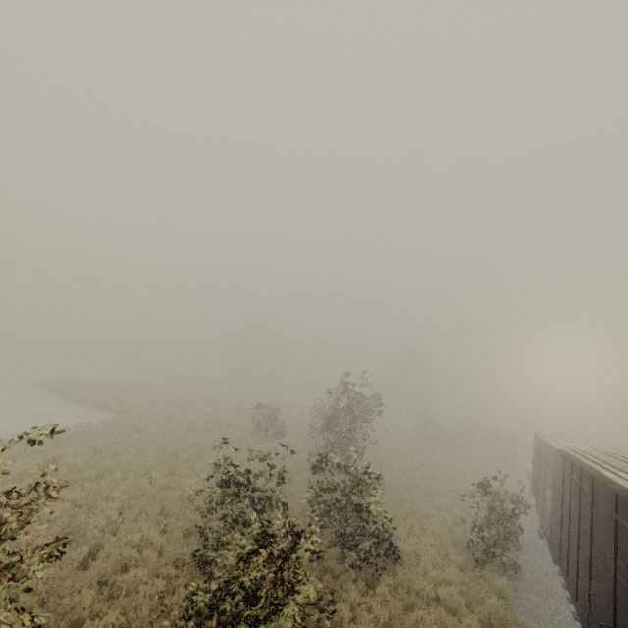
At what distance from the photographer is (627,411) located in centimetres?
3325

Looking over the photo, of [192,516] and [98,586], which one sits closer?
[98,586]

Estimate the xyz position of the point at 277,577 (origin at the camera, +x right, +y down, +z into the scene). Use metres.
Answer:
(-0.70, 4.99, 5.95)

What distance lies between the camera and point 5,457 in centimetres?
1348

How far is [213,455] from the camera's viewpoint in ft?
62.2

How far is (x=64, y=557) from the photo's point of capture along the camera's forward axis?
8281mm

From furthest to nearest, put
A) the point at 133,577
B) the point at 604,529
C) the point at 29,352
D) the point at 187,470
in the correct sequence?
the point at 29,352, the point at 187,470, the point at 133,577, the point at 604,529

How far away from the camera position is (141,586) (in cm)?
788

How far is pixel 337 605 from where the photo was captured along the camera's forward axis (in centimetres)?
841

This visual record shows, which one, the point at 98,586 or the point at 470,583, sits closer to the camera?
the point at 98,586

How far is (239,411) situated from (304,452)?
15.0 meters

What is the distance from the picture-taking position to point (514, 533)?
1238 cm

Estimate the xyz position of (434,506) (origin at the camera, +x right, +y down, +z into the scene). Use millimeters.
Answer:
(6771, 10861, 17688)

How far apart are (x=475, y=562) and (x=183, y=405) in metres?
30.1

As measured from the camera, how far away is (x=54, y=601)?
24.3 ft

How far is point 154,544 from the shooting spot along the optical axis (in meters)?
9.68

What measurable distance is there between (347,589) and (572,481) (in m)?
7.56

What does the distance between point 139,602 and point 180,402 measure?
30.0m

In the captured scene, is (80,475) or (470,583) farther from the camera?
(80,475)

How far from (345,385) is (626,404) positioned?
3373 cm

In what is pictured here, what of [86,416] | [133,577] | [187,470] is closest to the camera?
[133,577]
